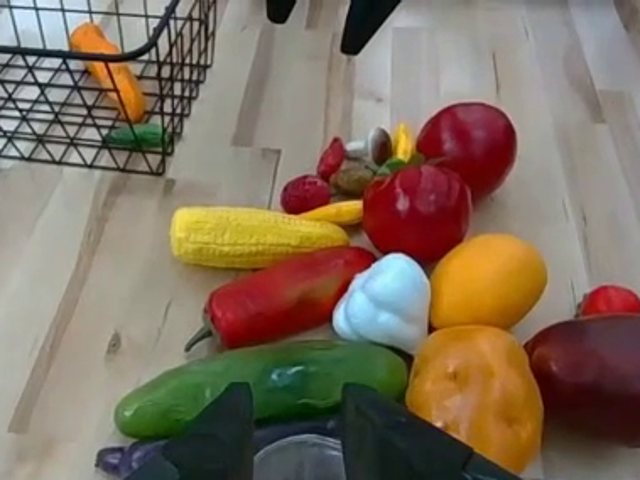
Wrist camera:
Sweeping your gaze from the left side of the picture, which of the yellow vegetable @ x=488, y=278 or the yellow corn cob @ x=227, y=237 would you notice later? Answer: The yellow vegetable
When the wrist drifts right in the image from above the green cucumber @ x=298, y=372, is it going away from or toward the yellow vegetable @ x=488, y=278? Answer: Toward
